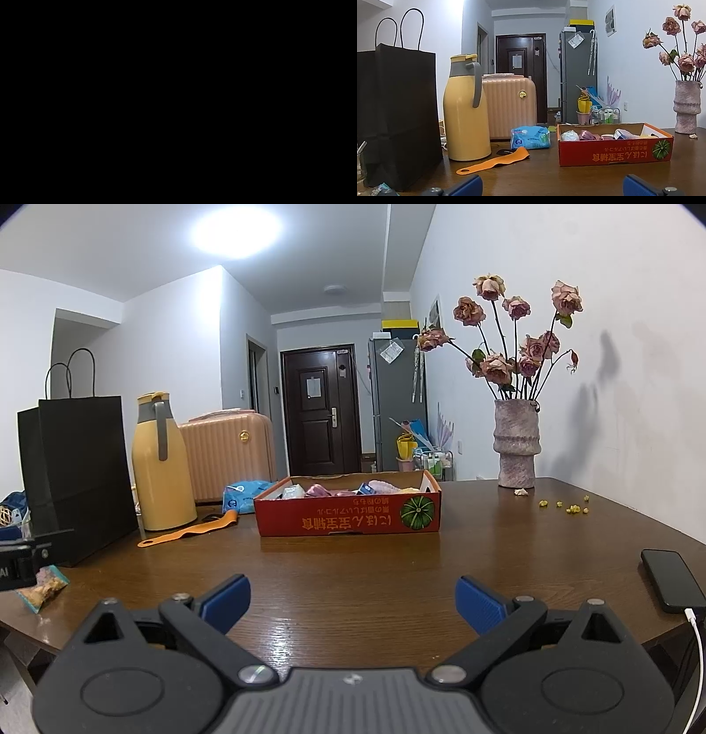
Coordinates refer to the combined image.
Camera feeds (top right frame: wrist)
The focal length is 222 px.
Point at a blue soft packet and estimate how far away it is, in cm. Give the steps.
Pixel: (529, 137)
Edges: (510, 137), (550, 137)
Apparent span = 550 - 510 = 40 px
Physical span ≈ 12.9 cm
Distance = focal length · physical span / apparent span = 222 · 12.9 / 40 = 71.6 cm
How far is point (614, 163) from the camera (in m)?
0.571
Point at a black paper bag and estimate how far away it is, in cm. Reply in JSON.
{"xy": [395, 117], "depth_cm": 38.9}
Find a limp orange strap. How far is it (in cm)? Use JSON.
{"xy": [496, 161], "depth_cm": 59.7}
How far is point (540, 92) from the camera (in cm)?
507.8
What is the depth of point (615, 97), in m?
2.521
